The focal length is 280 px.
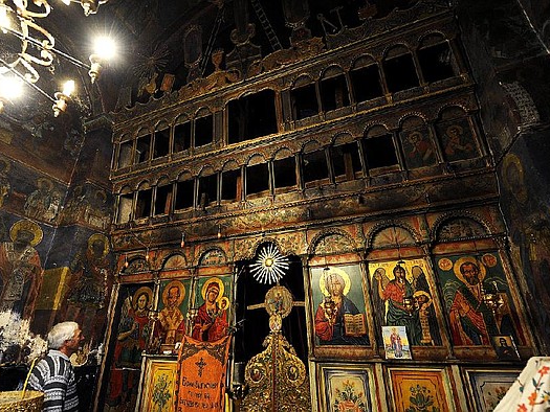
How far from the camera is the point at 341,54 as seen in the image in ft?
25.5

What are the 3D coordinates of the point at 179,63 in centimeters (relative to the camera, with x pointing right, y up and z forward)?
(-383, 572, 1116)

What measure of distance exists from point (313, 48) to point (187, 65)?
4.94m

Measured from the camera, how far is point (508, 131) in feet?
15.9

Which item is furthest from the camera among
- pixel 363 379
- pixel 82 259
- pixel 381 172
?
pixel 82 259

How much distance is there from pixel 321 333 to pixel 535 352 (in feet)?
11.2

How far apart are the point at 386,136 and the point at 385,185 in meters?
1.51

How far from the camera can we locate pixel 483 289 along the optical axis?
5.10 metres

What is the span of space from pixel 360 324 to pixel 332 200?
2690 millimetres

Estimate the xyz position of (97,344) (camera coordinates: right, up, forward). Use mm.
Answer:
(-4840, -3790, 7550)

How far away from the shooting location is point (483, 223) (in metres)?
5.45

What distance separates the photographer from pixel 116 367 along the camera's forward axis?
747 cm

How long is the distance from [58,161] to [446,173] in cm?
1089

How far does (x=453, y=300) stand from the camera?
5233 mm

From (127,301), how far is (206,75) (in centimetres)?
817

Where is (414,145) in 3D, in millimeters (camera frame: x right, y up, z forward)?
(3103, 1344, 6359)

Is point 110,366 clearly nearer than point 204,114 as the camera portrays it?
Yes

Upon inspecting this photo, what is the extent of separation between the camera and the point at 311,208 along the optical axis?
6704 millimetres

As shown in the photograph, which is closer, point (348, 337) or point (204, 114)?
point (348, 337)

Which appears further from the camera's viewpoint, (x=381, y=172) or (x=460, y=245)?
(x=381, y=172)

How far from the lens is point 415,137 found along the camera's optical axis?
6.41 m

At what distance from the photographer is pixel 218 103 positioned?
9019 millimetres

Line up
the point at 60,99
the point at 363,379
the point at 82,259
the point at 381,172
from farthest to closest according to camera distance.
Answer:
the point at 82,259 > the point at 381,172 > the point at 363,379 > the point at 60,99
